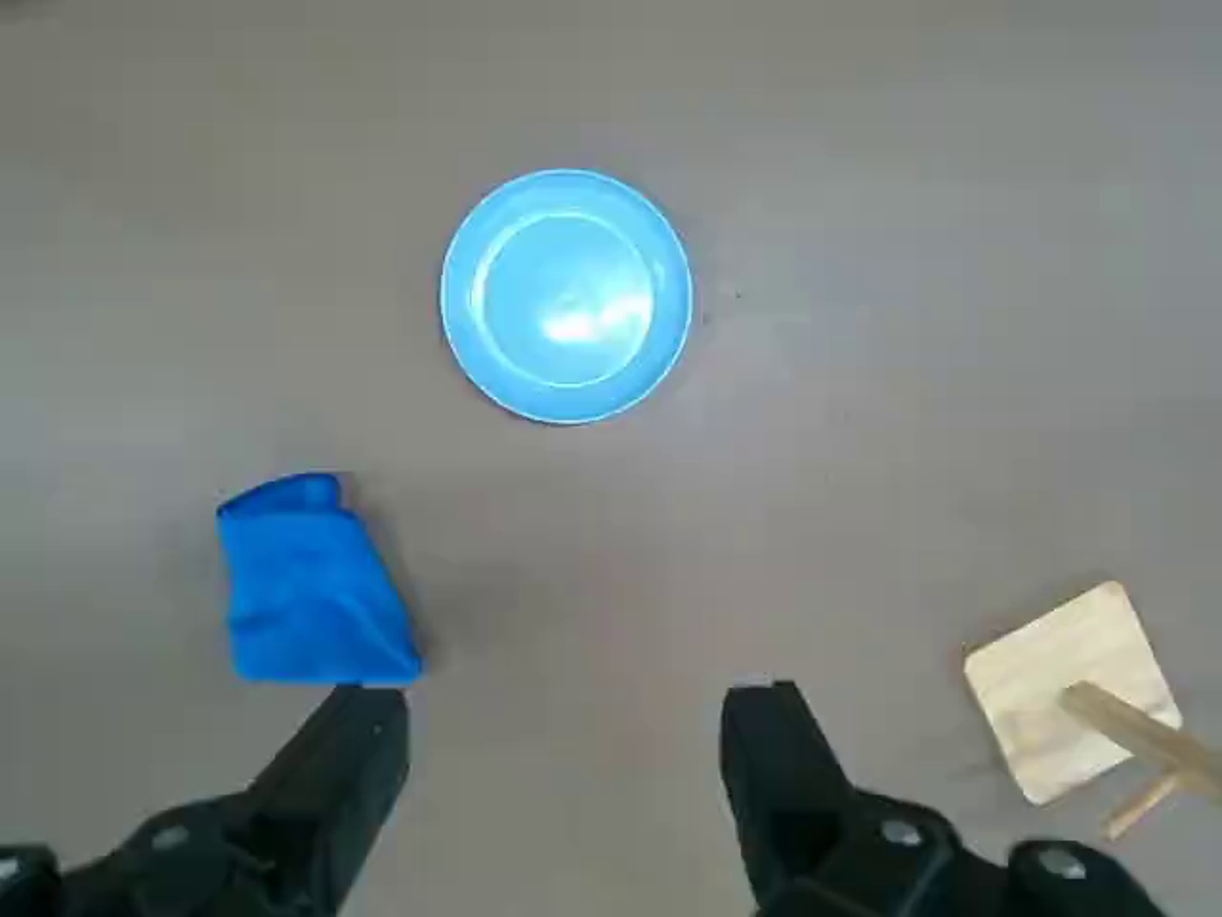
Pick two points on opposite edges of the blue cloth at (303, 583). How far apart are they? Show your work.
True span ≈ 12.3 cm
Opposite edges: (230, 590), (388, 575)
Span in pixels = √((388 - 230)² + (590 - 575)²) = 159 px
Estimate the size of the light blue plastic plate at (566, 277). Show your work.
True span ≈ 19.7 cm
Opposite edges: (565, 170), (565, 423)
Span in pixels = 423 - 170 = 253 px
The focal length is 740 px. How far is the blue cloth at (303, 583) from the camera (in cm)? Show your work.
Distance from the camera = focal length · true span / span in pixels = 740 · 12.3 / 159 = 57.2 cm
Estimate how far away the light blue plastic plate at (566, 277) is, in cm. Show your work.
Distance from the camera = focal length · true span / span in pixels = 740 · 19.7 / 253 = 57.6 cm
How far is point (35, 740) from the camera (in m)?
0.61
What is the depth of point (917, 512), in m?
0.64
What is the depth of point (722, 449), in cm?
62.7
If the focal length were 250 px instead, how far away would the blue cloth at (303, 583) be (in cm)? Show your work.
Distance from the camera = focal length · true span / span in pixels = 250 · 12.3 / 159 = 19.3 cm
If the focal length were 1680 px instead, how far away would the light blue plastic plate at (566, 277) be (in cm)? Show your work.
Distance from the camera = focal length · true span / span in pixels = 1680 · 19.7 / 253 = 130.8 cm
